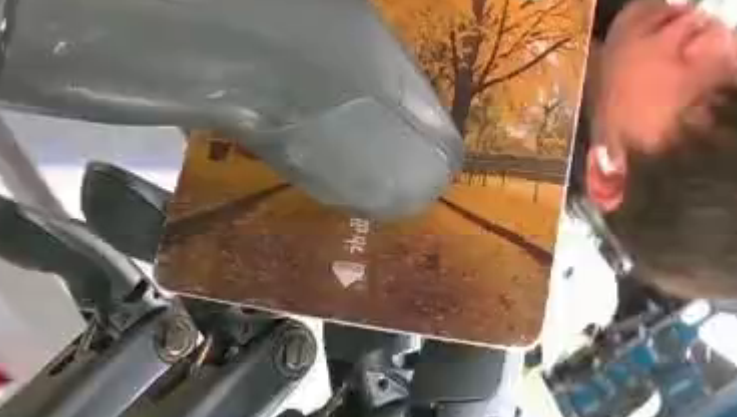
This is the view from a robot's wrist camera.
**Give me the depth of the card at pixel (507, 79). Measure in inches. Round it.**
5

**Along the viewing direction, how far away is point (469, 69) (inches)? Round it.**
5

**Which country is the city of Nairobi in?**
Kenya

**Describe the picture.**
Grey robotic fingers hold a card printed with yellow autumn trees, while a person with short dark hair is partly visible at the right.

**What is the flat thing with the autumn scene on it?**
A printed card

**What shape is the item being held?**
It is a rectangle with rounded corners.

**Along the viewing direction, how far away is point (417, 1) (inches)? Round it.**
5

